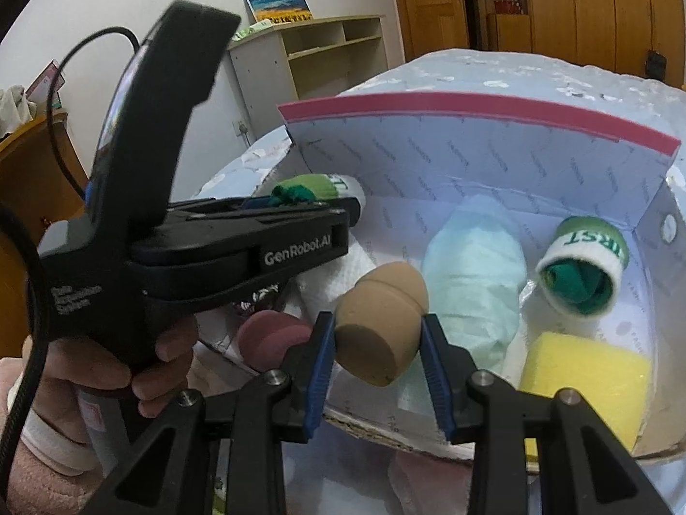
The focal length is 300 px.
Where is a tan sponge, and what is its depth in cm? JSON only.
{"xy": [380, 326], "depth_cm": 10.1}
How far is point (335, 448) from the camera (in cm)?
13.0
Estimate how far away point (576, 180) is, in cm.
15.5
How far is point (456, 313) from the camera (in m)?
0.135
